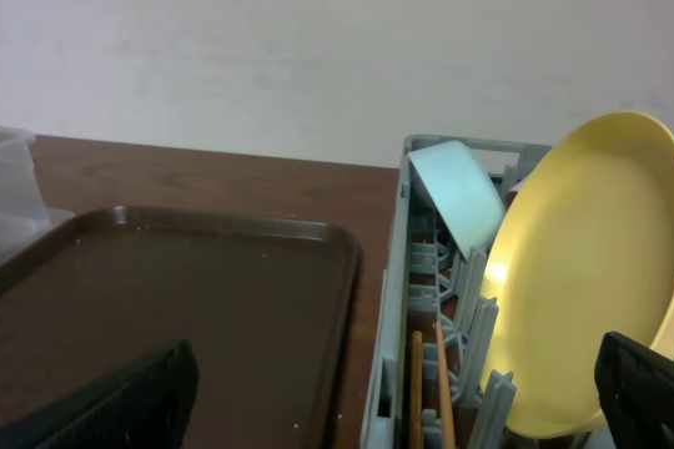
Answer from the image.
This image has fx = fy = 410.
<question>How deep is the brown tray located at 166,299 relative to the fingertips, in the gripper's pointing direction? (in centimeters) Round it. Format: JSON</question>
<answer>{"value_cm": 21}</answer>
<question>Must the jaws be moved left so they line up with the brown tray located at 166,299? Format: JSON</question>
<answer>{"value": true}</answer>
